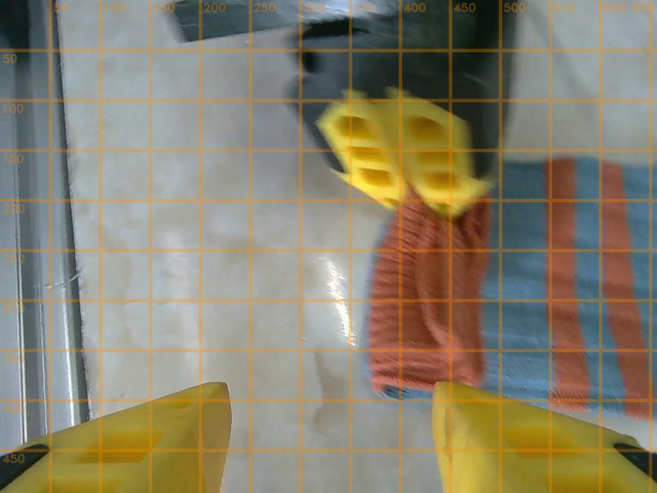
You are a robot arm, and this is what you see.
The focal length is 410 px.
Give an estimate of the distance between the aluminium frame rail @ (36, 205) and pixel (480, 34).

around 178mm

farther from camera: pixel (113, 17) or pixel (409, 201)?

pixel (113, 17)

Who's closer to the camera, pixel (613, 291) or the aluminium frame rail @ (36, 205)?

pixel (613, 291)

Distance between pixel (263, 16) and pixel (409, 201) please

around 69mm

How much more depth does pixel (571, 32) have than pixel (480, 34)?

around 102mm

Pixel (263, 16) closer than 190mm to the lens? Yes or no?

yes

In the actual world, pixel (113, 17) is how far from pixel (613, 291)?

around 249mm

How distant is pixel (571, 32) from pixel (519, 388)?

around 163mm

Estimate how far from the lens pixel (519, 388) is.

around 134mm

